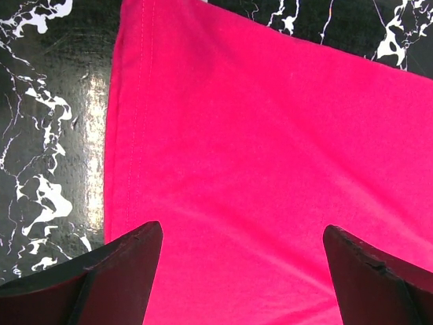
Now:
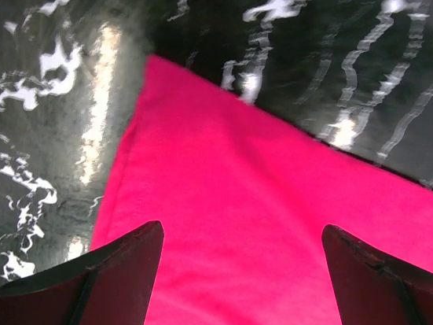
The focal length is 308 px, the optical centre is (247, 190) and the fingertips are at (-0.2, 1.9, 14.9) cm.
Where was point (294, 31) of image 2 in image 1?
out of view
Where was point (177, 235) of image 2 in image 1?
[173, 136]
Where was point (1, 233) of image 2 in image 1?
[31, 156]
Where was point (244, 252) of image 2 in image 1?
[234, 147]
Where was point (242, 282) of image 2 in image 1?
[239, 182]
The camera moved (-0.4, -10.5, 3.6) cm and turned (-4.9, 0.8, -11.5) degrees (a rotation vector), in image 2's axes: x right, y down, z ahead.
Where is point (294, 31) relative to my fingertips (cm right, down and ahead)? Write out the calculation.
Match in image 1: out of view, so can't triangulate
Depth ≈ 14.7 cm
Right of the camera = (x - centre x) × depth / focal length = (294 - 247) × 14.7 / 308 = 2.2 cm
Down from the camera = (y - centre y) × depth / focal length = (31 - 190) × 14.7 / 308 = -7.6 cm
Offset = (right, down, depth) - fingertips = (2.2, -7.6, 14.7) - (-0.2, 1.9, 14.9) = (2.4, -9.5, -0.2) cm
Would closing now pinch that exact spot? no
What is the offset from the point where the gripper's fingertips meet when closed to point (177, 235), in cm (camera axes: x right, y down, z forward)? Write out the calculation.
Match in image 1: (173, 136)
Lens distortion: small
Without the rotation = (173, 136) rotated by (4.9, -0.8, 11.5) degrees = (182, 94)
Parallax in y = 94 - 235 = -141 px
Pixels from centre = 94 - 190 = -96 px
Depth = (focal length × move down - pixels from centre × move ahead) / parallax = (308 × (-10.5) - (-96) × 3.6) / (-141) = (-3234 - (-345.6)) / (-141) = -2888.4 / (-141) = 20.5 cm
Right of the camera = (x - centre x) × depth / focal length = (177 - 247) × 20.5 / 308 = -4.7 cm
Down from the camera = (y - centre y) × depth / focal length = (235 - 190) × 20.5 / 308 = 3.0 cm
Offset = (right, down, depth) - fingertips = (-4.7, 3.0, 20.5) - (-0.2, 1.9, 14.9) = (-4.5, 1.1, 5.6) cm
Would closing now pinch that exact spot? no
